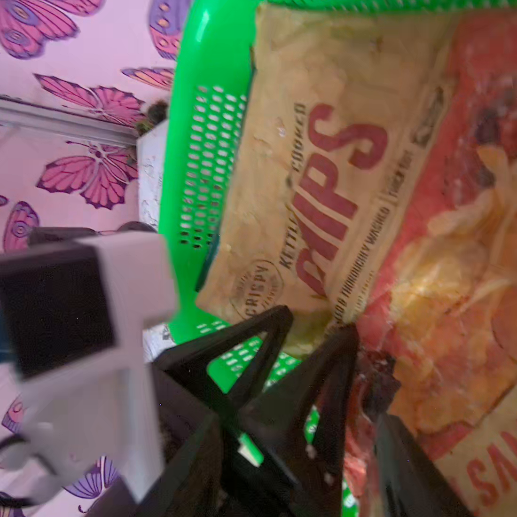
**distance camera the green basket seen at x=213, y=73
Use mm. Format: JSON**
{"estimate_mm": 245}

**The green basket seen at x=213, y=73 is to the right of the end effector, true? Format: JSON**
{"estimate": false}

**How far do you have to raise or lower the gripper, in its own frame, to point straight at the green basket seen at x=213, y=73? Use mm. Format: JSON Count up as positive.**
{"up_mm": 95}

